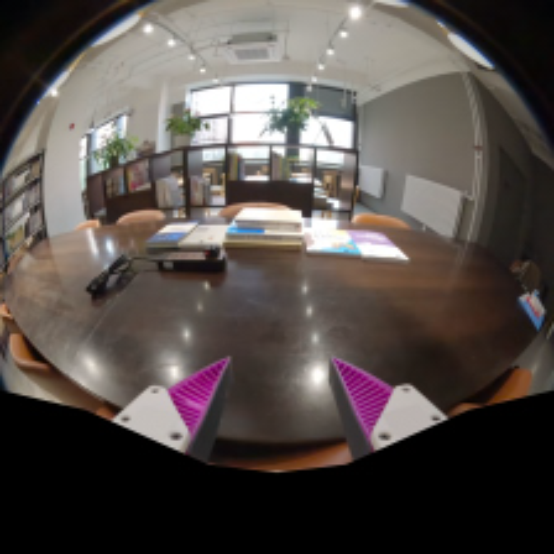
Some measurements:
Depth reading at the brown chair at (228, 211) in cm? 114.6 cm.
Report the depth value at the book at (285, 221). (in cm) 74.6 cm.
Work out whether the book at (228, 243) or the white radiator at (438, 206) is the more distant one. The white radiator.
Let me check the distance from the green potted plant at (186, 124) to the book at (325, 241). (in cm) 204.0 cm.
